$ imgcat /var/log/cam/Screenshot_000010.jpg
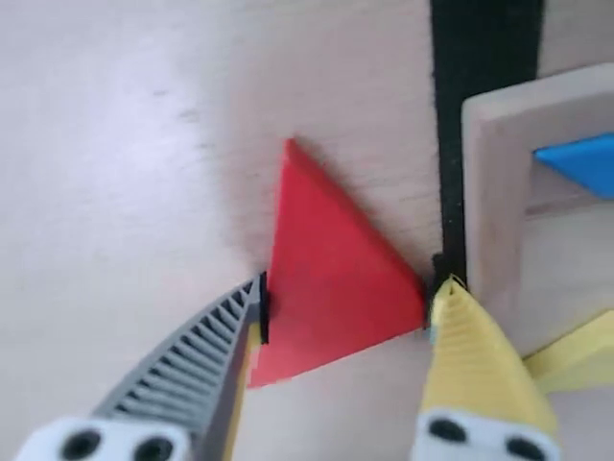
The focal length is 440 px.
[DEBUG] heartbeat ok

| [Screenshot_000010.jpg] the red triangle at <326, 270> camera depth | 4.4in. |
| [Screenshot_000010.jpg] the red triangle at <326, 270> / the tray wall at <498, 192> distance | 1.7in. |
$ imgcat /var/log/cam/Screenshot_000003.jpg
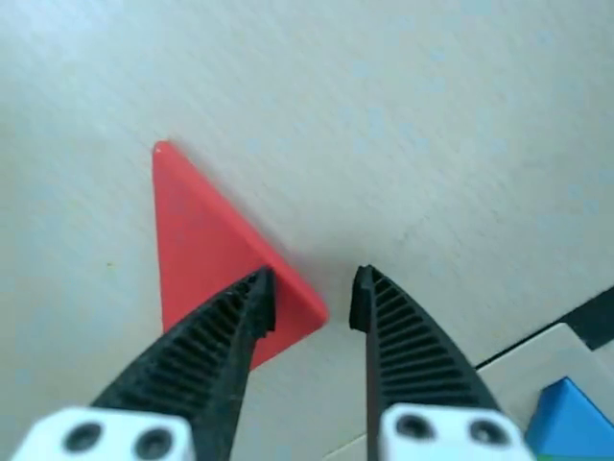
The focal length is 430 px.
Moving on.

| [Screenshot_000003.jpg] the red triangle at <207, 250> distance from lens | 5.0in. |
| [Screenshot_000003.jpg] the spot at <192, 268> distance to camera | 5.1in. |
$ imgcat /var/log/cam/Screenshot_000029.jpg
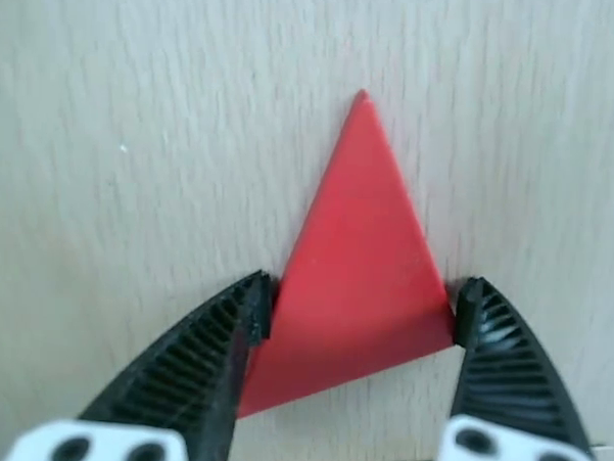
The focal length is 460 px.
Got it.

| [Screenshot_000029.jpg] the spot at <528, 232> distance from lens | 4.6in. |
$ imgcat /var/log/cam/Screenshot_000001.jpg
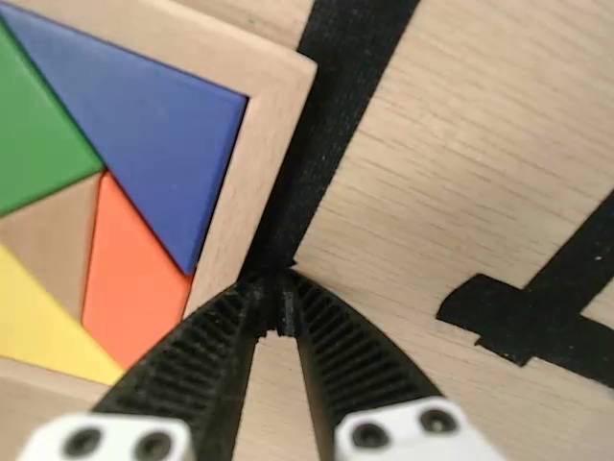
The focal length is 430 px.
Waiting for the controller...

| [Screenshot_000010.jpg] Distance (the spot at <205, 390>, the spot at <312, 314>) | 1.8in. |
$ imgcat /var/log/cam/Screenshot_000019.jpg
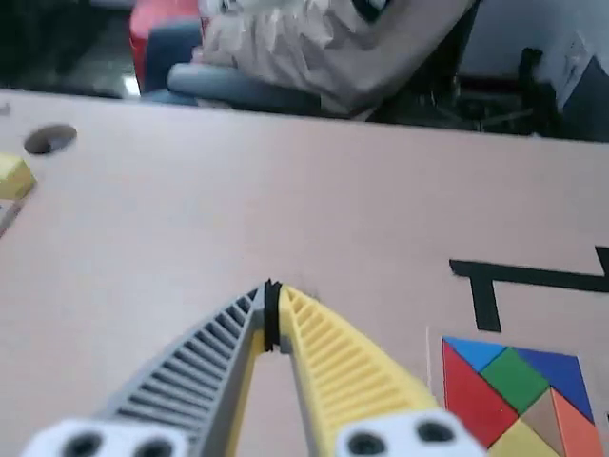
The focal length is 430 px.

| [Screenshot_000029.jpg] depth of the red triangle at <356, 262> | 4.5in. |
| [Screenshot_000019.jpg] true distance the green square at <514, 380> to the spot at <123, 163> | 17.5in. |
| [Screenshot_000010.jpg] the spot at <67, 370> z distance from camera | 6.0in. |
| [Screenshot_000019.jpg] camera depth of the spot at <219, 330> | 3.9in. |
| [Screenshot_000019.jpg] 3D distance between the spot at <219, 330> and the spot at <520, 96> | 67.7in. |
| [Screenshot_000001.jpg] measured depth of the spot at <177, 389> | 3.3in. |
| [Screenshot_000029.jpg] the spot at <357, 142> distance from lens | 4.1in. |
